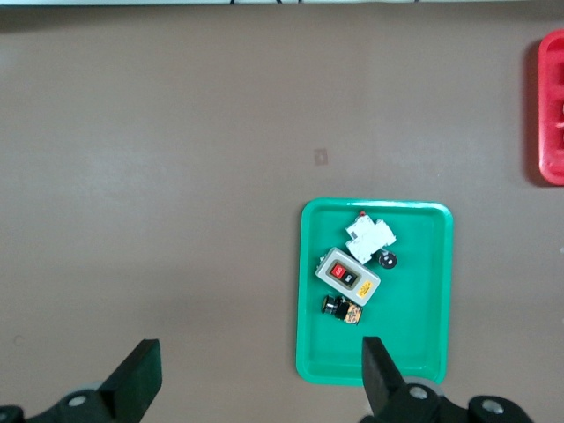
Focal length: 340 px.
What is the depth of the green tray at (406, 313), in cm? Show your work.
Actual size ≈ 26.4 cm
Opposite edges: (299, 289), (450, 296)
Size in the image = √((450 - 299)² + (296 - 289)²) = 151 px
Distance from the camera = focal length × actual size / size in the image = 340 × 26.4 / 151 = 59.4 cm
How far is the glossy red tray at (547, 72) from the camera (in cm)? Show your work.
Actual size ≈ 25.4 cm
Opposite edges: (551, 33), (551, 182)
Size in the image = 182 - 33 = 149 px
Distance from the camera = focal length × actual size / size in the image = 340 × 25.4 / 149 = 58.0 cm
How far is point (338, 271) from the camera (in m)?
0.572
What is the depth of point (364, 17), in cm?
61.2
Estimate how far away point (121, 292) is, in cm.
64.6
